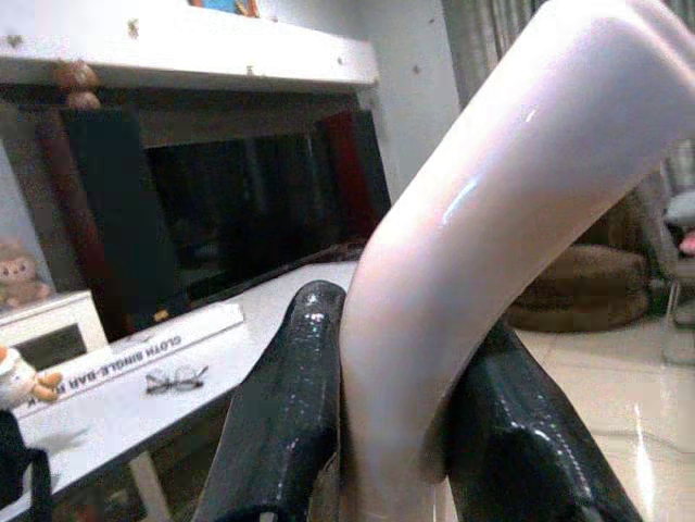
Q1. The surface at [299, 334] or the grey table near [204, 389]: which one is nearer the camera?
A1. The surface at [299, 334] sits closer.

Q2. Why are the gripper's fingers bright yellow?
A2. They aren't yellow; the gripper's fingers are black.

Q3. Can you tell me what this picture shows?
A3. A gripper with two shiny black fingers holds a smooth, pale, bent object in a living room, in front of a long white surface and a large dark screen.

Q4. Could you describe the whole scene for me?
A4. This looks like a living room with a big dark screen flanked by tall dark speaker-like towers, below a white overhead ledge. A long white surface in front of it holds a pair of glasses and a long white package with printed lettering, with plush toys off to the left. On the right are a shiny pale floor, a brown rounded seat-like object and grey curtains, while black gripper fingers hold a glossy whitish bent object up close.

